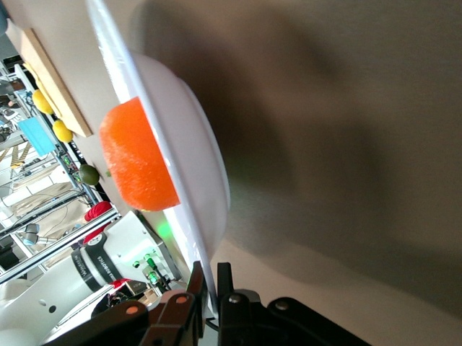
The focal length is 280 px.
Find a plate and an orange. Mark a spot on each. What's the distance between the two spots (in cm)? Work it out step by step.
Plate: at (195, 165), depth ≈ 12.2 cm
Orange: at (137, 155), depth ≈ 15.2 cm
Offset across the image ≈ 3.6 cm
Depth offset = 15.2 - 12.2 = 3.0 cm
Straight-line distance = sqrt(offset across the image^2 + depth offset^2) = sqrt(3.6^2 + 3.0^2) = 4.7 cm
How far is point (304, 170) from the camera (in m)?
0.150
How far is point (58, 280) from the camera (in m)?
0.614
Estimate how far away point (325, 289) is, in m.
0.199
